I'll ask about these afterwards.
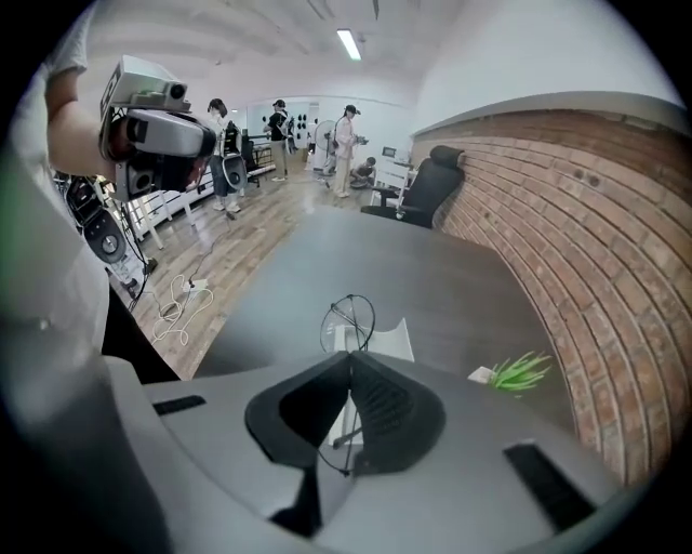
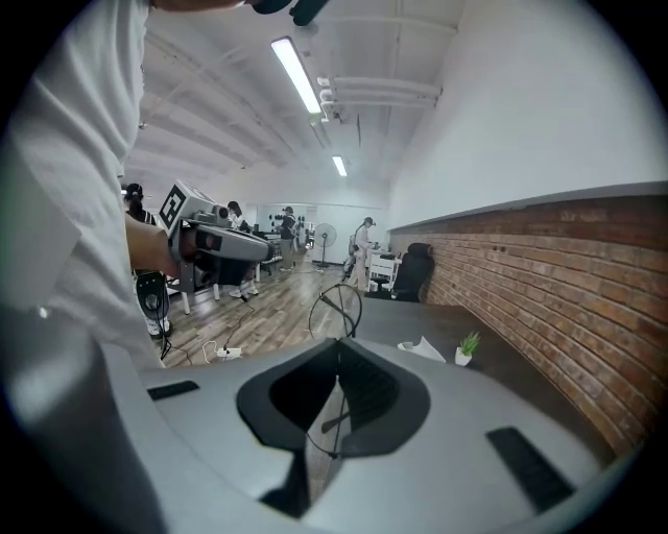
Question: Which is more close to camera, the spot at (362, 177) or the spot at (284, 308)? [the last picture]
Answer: spot at (284, 308)

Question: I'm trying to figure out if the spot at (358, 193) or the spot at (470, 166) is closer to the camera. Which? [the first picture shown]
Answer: spot at (470, 166)

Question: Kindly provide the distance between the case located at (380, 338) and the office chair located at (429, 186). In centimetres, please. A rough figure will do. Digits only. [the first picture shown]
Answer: 147

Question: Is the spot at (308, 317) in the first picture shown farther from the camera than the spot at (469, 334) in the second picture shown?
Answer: No.

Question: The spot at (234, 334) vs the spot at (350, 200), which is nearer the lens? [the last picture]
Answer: spot at (234, 334)

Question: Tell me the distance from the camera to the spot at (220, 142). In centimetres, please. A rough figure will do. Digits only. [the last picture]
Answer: 280

